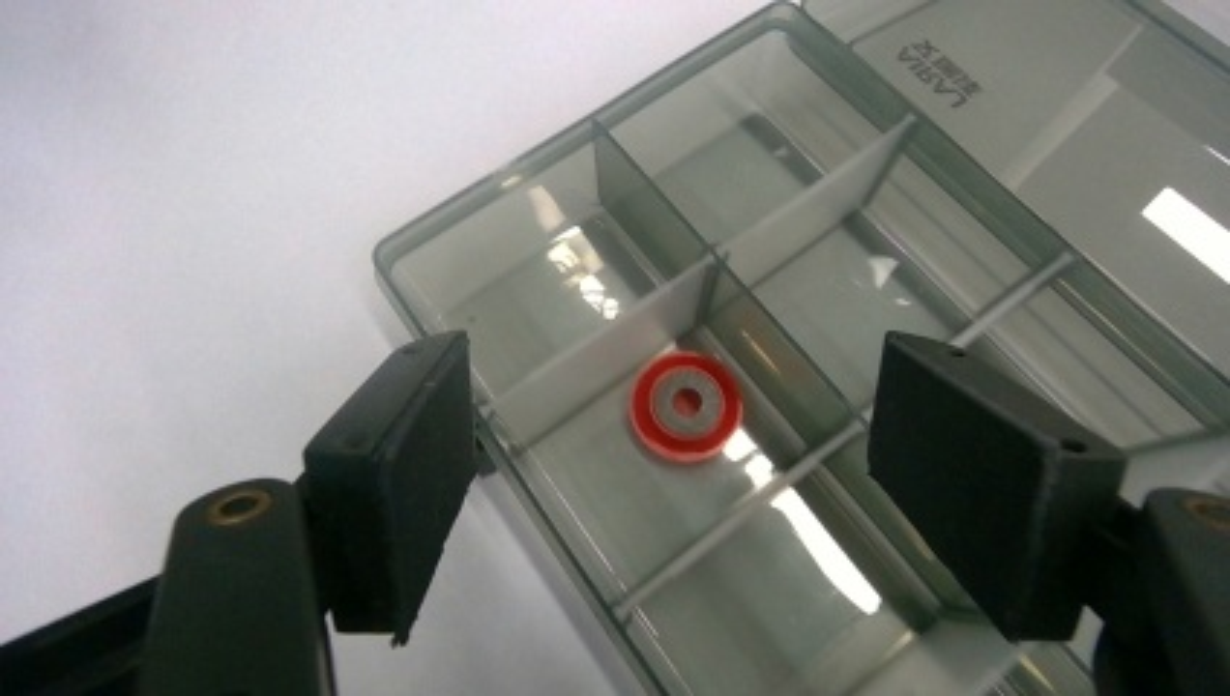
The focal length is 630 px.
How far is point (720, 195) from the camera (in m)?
0.20
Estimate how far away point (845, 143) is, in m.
0.20
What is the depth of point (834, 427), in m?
0.15
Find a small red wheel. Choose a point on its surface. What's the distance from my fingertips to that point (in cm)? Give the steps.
Where the fingertips would meet: at (663, 384), depth: about 11.2 cm
Small red wheel: at (686, 410), depth: about 16.7 cm
Ahead = object depth - fingertip depth = 16.7 - 11.2 = 5.5 cm
Right of the fingertips: about 1.0 cm
Down from the fingertips: about 1.0 cm
Distance = sqrt(ahead^2 + right^2 + down^2) = sqrt(5.5^2 + 1.0^2 + 1.0^2) = 5.7 cm
